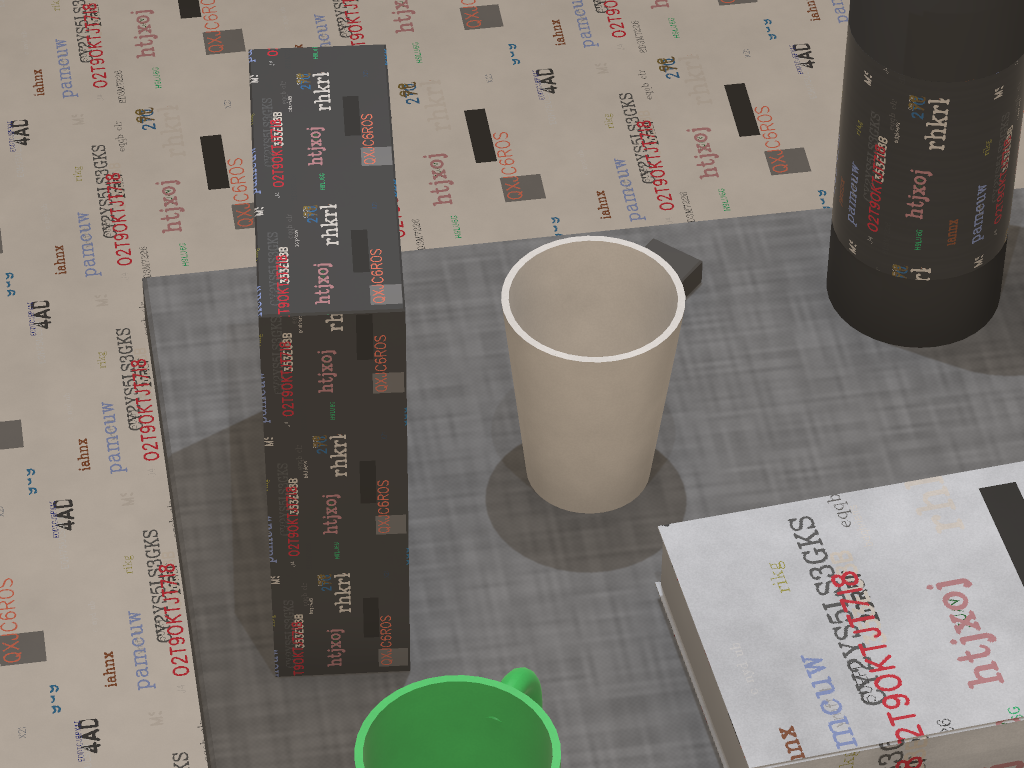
Input: Tell me the distance between the camera and the box located at (x=331, y=358).
Output: 153 centimeters.
Input: Length of the straight line joining the box located at (x=331, y=358) and the point at (x=790, y=636)?
Output: 23 centimeters.
Input: What's the z-distance of the cup located at (x=591, y=399) from the camera?
Output: 166 centimeters.
Input: Compute the norm of the vector from the cup located at (x=591, y=399) to the point at (x=763, y=587).
Output: 10 centimeters.
